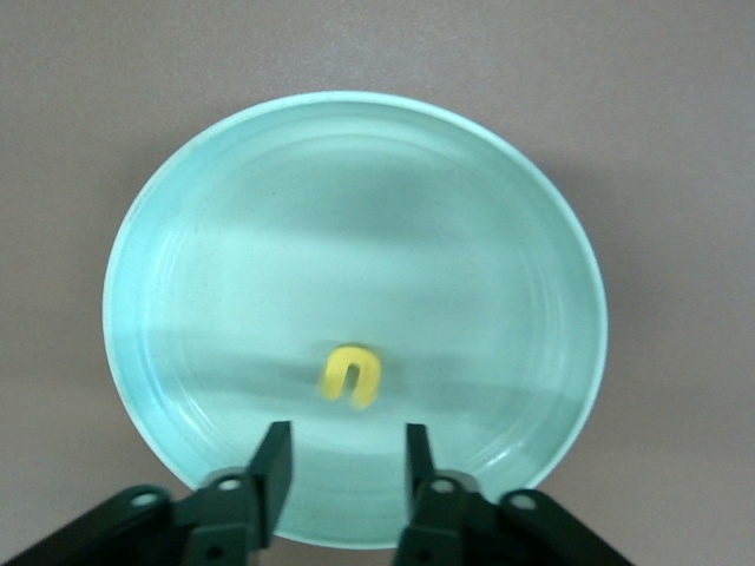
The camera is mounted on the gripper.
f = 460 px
Question: Relative to the gripper, how far over to the left or right is the blue plate at (x=326, y=221), in cm? A rough figure will do. Don't use digits.
Answer: left: one centimetre

Question: To line the tool tip up with the blue plate at (x=326, y=221), do you move up or down in the image?
Answer: up

Question: The blue plate at (x=326, y=221): how far in front of the fingers, along the direction the hand points, in cm? A rough figure will do. Don't use digits.
Answer: three centimetres

